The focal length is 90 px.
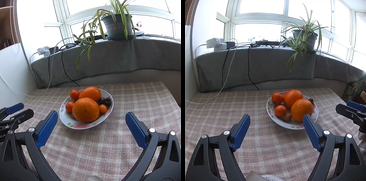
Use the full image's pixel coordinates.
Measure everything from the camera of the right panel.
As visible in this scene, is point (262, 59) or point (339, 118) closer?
point (339, 118)

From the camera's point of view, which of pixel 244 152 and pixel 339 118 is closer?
pixel 244 152

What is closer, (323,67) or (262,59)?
(262,59)

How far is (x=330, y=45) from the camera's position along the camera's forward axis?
1.143 m

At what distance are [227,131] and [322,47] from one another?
1.585 meters

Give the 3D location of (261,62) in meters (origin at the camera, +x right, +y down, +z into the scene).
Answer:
(-0.067, -0.129, 0.379)

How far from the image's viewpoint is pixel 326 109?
31.6 cm

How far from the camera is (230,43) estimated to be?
35.7 cm

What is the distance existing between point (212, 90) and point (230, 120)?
10.36 inches

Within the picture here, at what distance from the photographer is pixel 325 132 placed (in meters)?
0.067

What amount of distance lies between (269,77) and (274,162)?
0.364 m

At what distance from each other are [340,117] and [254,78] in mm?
434

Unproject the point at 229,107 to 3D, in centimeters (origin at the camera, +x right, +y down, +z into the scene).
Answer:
(-17.5, 6.4, 29.3)

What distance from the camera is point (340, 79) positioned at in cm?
53.7

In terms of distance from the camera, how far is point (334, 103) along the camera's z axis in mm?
357

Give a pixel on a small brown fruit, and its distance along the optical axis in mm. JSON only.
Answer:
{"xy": [287, 117], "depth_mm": 249}

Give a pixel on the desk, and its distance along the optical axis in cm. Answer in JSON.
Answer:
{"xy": [222, 111], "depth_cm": 27.0}

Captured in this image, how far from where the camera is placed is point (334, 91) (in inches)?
23.67

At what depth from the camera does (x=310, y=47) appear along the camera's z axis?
0.379 m
